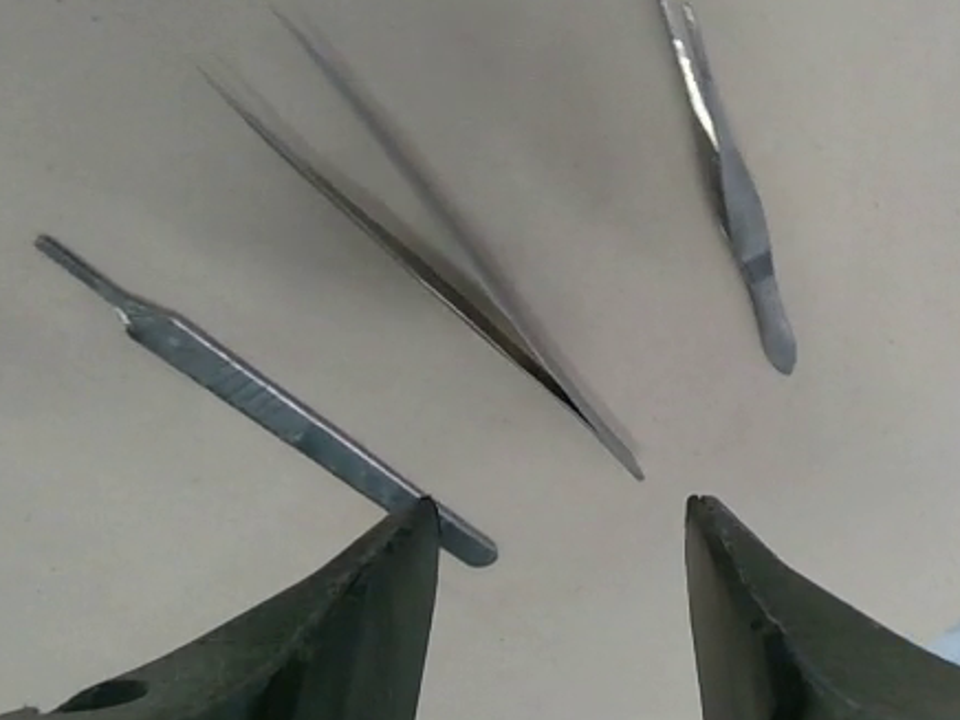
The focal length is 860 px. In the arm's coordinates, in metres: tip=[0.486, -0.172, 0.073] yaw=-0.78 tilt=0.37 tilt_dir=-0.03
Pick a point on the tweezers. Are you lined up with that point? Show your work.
Tweezers: pixel (736, 197)
Going straight down, the gripper lands at: (506, 354)
Offset right in the image ~ 0.051 m
Offset up in the image ~ 0.032 m
Image right, in the arm's axes = (cos(yaw), sin(yaw)) = (cos(-0.78), sin(-0.78)) = (0.711, -0.703)
Image up, in the arm's axes = (-sin(yaw), cos(yaw)) = (0.703, 0.711)
Move = offset right * image right + offset up * image up = 0.051 * (0.711, -0.703) + 0.032 * (0.703, 0.711) = (0.059, -0.013) m
Goal = tip + move = (0.486, -0.172) + (0.059, -0.013) = (0.545, -0.185) m
Length of the move = sqrt(0.059**2 + (-0.013)**2) = 0.060 m
Lined up (within 0.02 m)? 0.060 >= 0.02, so no
